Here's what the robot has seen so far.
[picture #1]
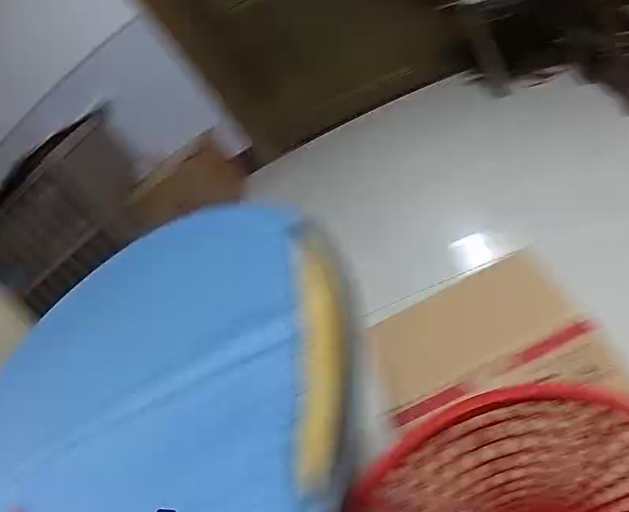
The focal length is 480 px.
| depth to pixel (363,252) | 1.59 meters |
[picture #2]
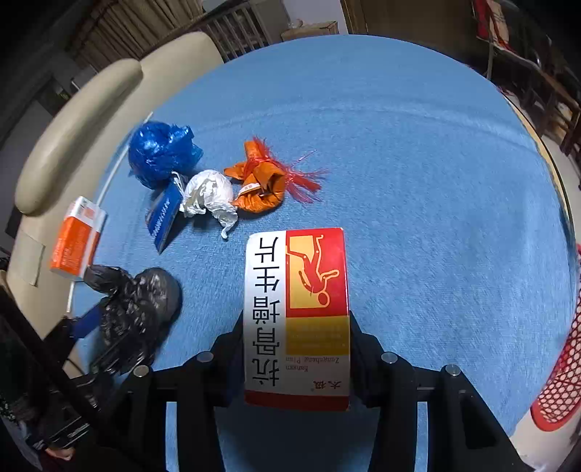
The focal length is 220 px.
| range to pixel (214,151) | 0.23 meters |
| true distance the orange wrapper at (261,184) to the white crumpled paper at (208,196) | 0.04 meters |
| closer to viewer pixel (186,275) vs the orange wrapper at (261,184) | the orange wrapper at (261,184) |
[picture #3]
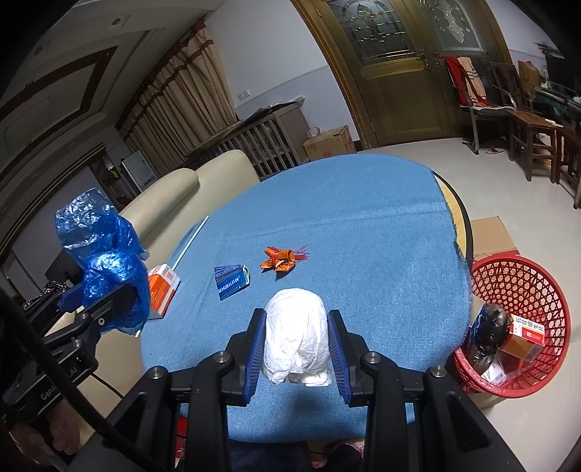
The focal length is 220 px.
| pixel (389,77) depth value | 1.69 meters |
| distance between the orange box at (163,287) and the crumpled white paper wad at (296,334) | 0.52 meters |
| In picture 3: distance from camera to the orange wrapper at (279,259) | 0.40 meters |
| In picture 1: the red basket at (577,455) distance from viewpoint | 0.27 meters |
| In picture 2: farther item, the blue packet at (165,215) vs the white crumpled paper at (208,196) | the blue packet |
